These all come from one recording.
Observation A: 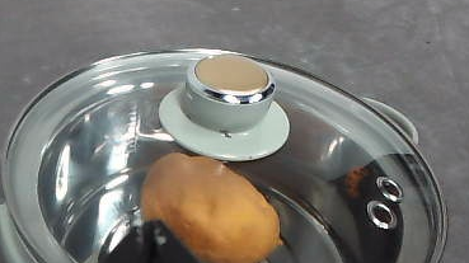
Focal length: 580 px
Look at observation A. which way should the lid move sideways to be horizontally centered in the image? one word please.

left

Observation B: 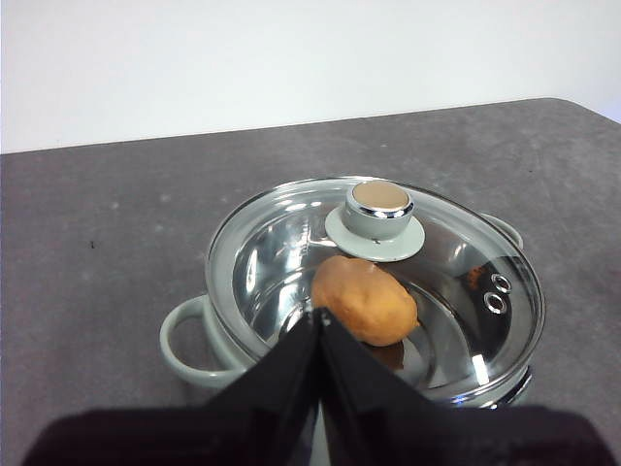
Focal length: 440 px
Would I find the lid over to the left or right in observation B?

right

